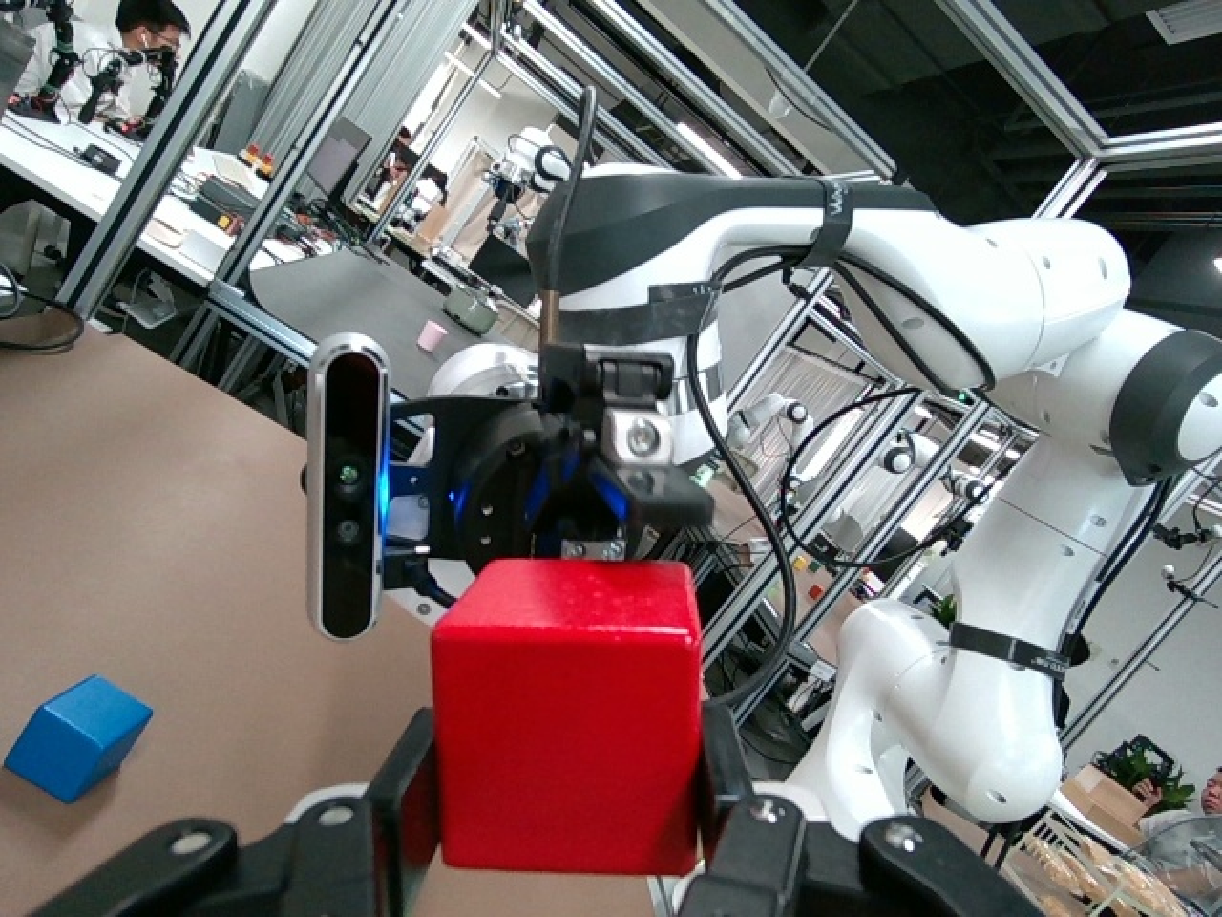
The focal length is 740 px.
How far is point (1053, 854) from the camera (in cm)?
162.0
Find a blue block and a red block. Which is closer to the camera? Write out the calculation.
Blue block: pixel (79, 736), depth ≈ 48.4 cm
Red block: pixel (566, 660), depth ≈ 13.4 cm
Depths: 13.4 < 48.4
Closer to the camera: red block
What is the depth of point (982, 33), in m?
1.166
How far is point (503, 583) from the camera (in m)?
0.163
